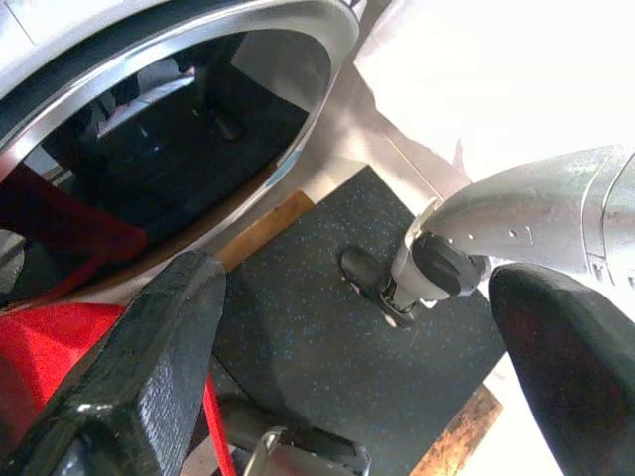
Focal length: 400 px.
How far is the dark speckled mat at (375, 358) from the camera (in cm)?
73.8
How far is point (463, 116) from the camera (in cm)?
44.1
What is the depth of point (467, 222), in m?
0.354
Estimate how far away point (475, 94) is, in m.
0.420
